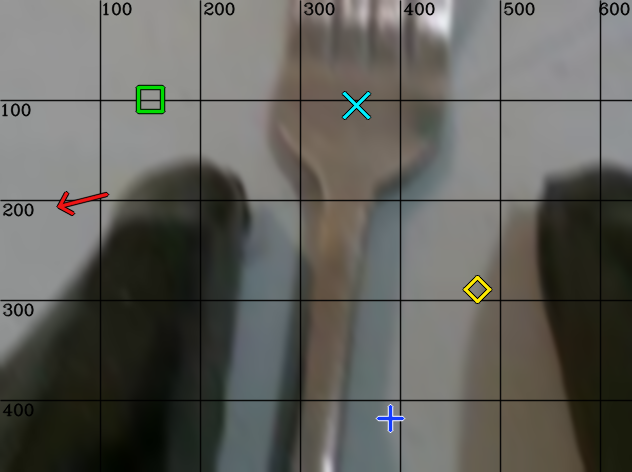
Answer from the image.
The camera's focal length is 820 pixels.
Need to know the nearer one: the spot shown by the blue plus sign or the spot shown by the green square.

the spot shown by the blue plus sign

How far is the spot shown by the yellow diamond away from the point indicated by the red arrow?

2.2 inches

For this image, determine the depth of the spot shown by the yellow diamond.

4.2 inches

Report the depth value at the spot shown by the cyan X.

4.8 inches

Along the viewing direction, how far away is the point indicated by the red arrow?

4.4 inches

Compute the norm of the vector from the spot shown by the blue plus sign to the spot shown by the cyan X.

1.9 inches

